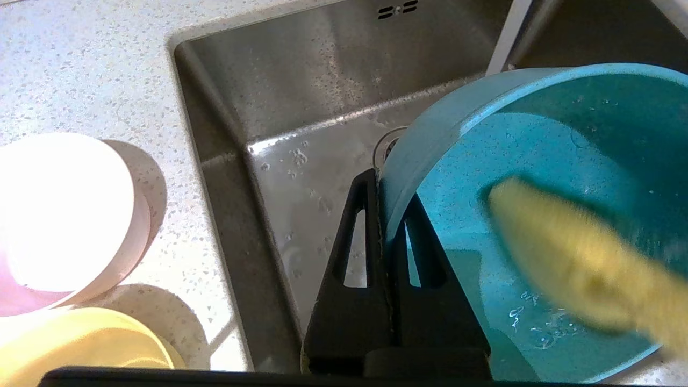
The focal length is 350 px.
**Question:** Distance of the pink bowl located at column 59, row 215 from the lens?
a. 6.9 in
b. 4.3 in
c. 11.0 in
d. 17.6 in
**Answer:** c. 11.0 in

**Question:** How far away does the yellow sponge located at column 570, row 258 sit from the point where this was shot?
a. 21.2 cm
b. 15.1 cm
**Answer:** b. 15.1 cm

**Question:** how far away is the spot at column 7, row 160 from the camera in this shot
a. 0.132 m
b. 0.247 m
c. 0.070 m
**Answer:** b. 0.247 m

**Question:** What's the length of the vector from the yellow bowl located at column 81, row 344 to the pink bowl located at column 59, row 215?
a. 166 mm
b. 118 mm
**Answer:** b. 118 mm

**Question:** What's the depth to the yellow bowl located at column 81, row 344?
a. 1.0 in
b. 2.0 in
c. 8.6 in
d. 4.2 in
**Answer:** c. 8.6 in

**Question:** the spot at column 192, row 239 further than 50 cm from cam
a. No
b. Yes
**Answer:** a. No

